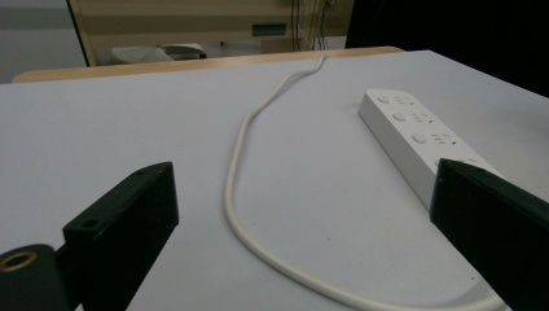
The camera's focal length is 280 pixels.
From this vantage point, how far off is the strip near (x=420, y=139) in centimeters?
Answer: 27.4 centimetres
Say the depth of the surface at (x=196, y=105). Use centimeters.
Answer: 34.0 centimetres
Quick one: depth of the surface at (x=289, y=205) in centimeters?
Answer: 23.0 centimetres
